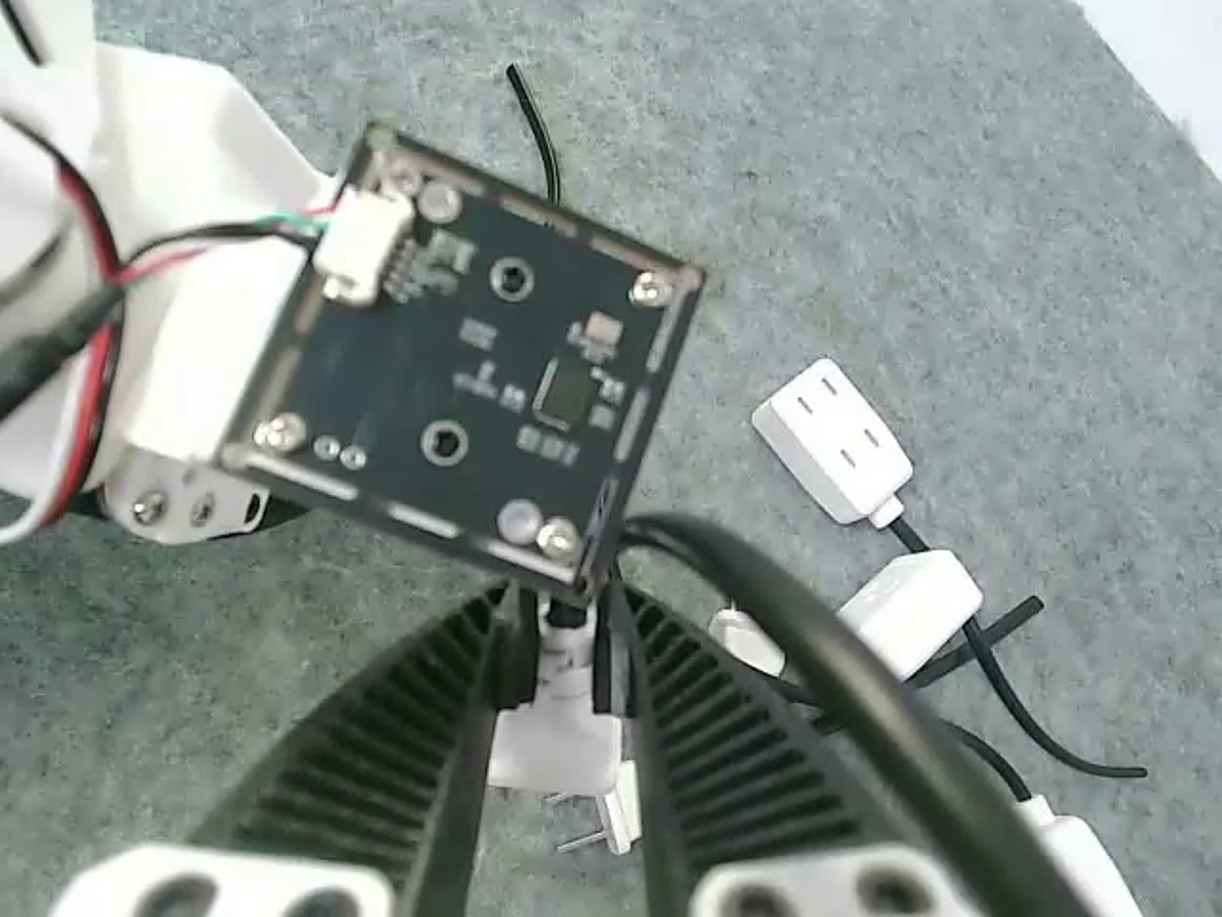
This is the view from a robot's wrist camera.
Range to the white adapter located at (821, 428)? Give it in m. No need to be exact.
Measured from the camera, the white adapter located at (821, 428) is 0.28 m away.

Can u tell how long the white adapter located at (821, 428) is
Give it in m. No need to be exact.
At full length, the white adapter located at (821, 428) measures close to 0.06 m.

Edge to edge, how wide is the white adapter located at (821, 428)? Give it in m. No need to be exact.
The white adapter located at (821, 428) is approximately 0.03 m in width.

